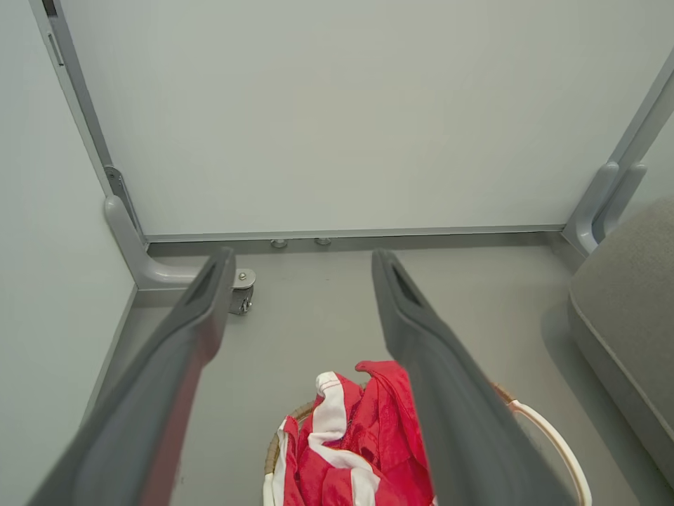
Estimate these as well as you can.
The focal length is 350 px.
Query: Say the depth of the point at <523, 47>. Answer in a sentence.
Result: The picture puts the point at <523, 47> at a depth of 0.541 m.
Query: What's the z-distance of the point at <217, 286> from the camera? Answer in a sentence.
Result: In camera coordinates, the point at <217, 286> has a depth of 0.089 m.
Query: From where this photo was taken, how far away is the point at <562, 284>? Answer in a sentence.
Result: Seen from the camera, the point at <562, 284> lies at a depth of 0.783 m.
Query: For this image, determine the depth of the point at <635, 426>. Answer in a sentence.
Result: The scene depth at the point at <635, 426> is 0.509 m.
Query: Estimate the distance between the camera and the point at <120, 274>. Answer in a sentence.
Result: From the lens, the point at <120, 274> is about 0.503 m away.
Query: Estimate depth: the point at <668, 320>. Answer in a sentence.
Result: The distance from the camera to the point at <668, 320> is 0.449 m.
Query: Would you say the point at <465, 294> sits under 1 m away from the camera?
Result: Yes
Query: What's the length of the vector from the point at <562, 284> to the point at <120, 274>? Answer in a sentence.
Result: A string stretched from the point at <562, 284> to the point at <120, 274> would measure 0.864 m.
